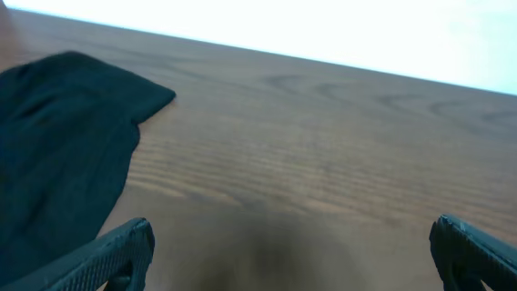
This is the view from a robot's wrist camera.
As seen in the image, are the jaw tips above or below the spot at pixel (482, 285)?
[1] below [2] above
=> 2
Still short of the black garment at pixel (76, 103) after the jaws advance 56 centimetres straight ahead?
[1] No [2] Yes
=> 1
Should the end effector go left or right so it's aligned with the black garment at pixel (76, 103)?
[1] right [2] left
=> 2
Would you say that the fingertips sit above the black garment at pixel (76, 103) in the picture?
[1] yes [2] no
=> 2
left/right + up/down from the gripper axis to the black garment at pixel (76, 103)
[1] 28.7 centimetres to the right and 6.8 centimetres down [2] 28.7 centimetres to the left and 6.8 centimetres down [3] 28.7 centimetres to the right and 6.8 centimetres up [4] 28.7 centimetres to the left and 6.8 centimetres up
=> 2
